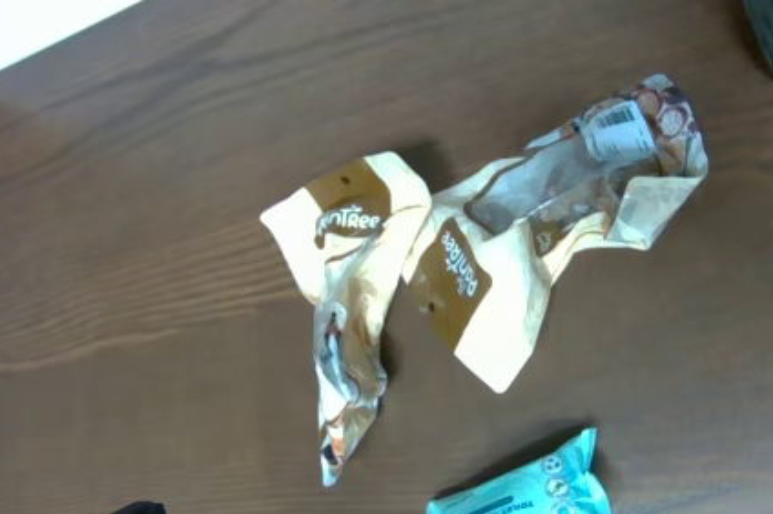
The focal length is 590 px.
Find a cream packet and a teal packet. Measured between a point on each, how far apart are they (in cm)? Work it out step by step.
Cream packet: pixel (591, 192), depth ≈ 36.3 cm
Teal packet: pixel (544, 502), depth ≈ 33.5 cm
Gap across the image ≈ 18.5 cm
Depth gap = 36.3 - 33.5 = 2.8 cm
Distance = √(gap across the image² + depth gap²) = √(18.5² + 2.8²) = 18.7 cm
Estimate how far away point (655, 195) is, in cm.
33.4
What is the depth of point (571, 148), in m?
0.394
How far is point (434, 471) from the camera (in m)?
0.410
